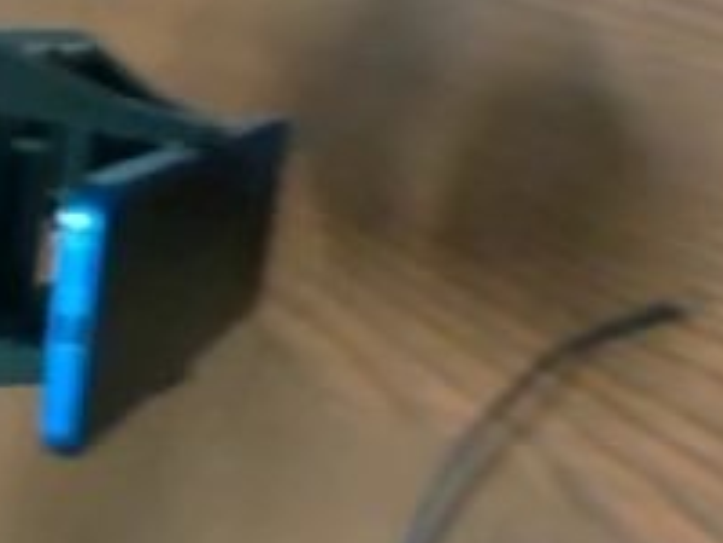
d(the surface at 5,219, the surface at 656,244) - 23 cm
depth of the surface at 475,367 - 46 cm
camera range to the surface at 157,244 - 32 cm
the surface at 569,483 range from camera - 42 cm
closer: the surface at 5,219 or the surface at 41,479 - the surface at 5,219
